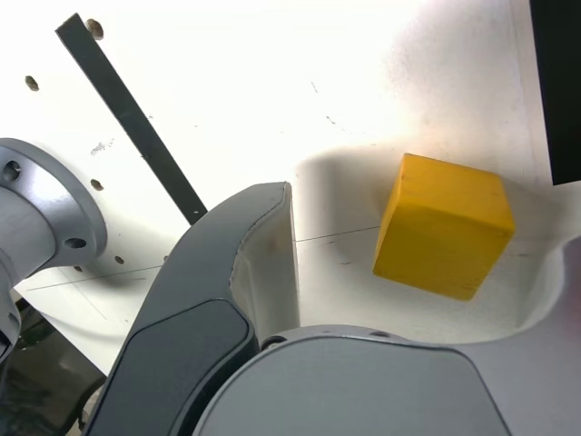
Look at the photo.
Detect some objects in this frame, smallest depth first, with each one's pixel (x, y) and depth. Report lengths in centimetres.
black strip: [556, 25]; 11.5 cm
yellow cube: [444, 226]; 12.1 cm
black strip: [73, 34]; 17.4 cm

